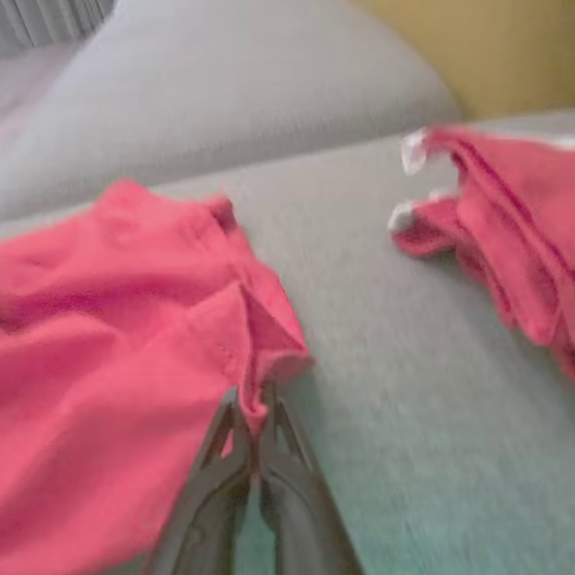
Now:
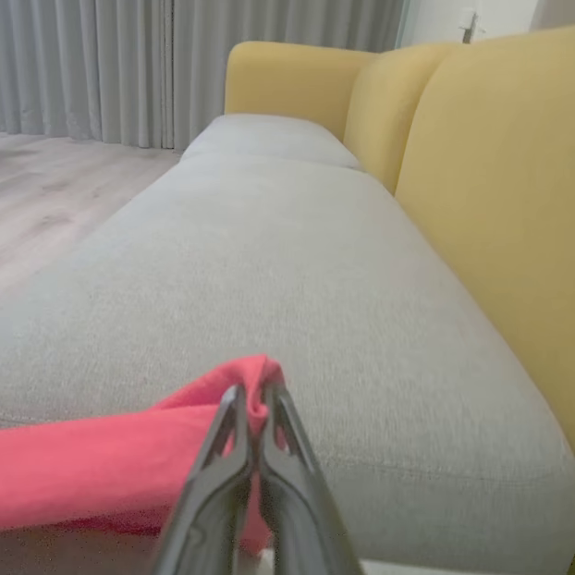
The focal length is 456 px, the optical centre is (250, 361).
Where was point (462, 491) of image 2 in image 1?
[361, 131]
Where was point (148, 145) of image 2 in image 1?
[80, 32]
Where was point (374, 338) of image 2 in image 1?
[286, 61]
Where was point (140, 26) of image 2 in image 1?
out of view
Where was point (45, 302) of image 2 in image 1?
[38, 126]
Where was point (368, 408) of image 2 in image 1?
[283, 100]
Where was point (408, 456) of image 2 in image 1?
[316, 119]
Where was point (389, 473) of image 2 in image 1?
[306, 135]
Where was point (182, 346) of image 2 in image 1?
[143, 110]
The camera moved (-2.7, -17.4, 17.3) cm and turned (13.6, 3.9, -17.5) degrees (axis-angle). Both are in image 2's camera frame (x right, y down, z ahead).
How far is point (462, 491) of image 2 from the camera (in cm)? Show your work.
In image 1: (361, 131)
Lens distortion: small
Corrected for the turn = (361, 131) rotated by (-13.6, -3.9, 17.5) degrees = (364, 290)
Disparity in y = 290 - 491 = -201 px
Pixels from centre = 290 - 361 = -71 px
Depth = (focal length · move down - pixels from centre · move ahead) / disparity = (456 · (-17.4) - (-71) · 17.3) / (-201) = (-7934.4 - (-1228.3)) / (-201) = -6706.1 / (-201) = 33.4 cm
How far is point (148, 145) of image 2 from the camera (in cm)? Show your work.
In image 1: (80, 32)
Lens distortion: too large to triangulate
Estimated depth ≈ 317.2 cm
